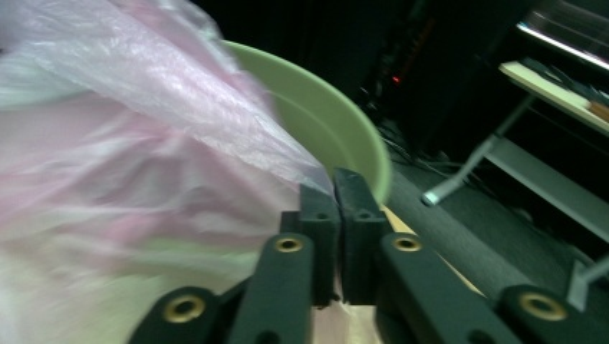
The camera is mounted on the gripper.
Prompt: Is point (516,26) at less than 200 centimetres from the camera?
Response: yes

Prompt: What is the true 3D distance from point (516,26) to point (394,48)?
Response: 62 centimetres

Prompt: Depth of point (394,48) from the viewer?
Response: 179 centimetres

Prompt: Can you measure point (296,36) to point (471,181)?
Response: 136 centimetres

